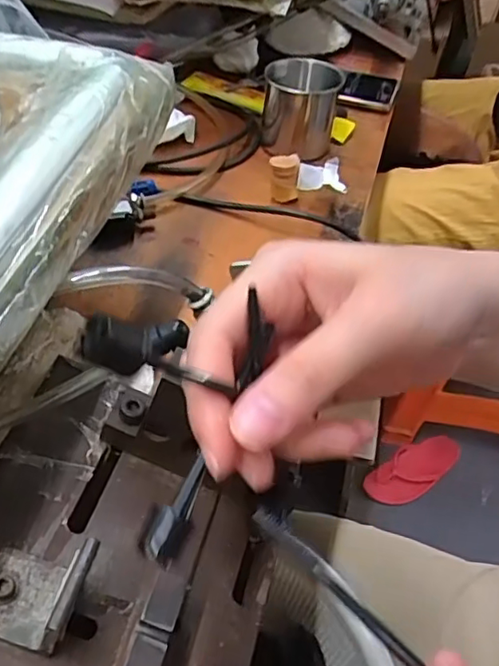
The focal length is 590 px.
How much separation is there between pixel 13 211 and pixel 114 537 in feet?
0.498

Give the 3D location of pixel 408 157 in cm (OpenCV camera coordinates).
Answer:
(28.0, -30.7, 110.2)

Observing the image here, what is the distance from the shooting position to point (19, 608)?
0.748 ft

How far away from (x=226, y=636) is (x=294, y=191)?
15.24 inches

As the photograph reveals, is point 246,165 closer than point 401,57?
Yes

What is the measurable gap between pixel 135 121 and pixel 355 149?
0.349 m

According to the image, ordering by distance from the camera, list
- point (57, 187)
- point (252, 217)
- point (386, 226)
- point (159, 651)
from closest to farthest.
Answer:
point (159, 651) < point (57, 187) < point (252, 217) < point (386, 226)

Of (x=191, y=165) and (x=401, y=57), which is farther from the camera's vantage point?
(x=401, y=57)

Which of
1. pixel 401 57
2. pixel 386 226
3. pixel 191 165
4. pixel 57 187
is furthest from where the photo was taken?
pixel 401 57

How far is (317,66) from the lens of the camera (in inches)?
23.85

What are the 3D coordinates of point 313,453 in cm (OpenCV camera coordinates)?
(2.2, 4.1, 19.7)

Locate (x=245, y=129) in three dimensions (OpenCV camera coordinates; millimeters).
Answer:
(-5, -202, 621)

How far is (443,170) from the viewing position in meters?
0.770

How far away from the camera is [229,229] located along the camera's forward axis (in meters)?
0.520

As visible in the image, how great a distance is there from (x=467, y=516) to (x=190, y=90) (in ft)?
3.143

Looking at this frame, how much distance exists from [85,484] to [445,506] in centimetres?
106.0

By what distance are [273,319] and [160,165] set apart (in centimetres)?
41.1

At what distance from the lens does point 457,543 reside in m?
1.200

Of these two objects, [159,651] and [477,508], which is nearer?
[159,651]

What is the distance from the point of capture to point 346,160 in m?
0.613

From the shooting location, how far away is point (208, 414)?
0.583 ft

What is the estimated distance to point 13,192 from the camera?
0.849 feet

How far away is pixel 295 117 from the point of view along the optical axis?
620 mm
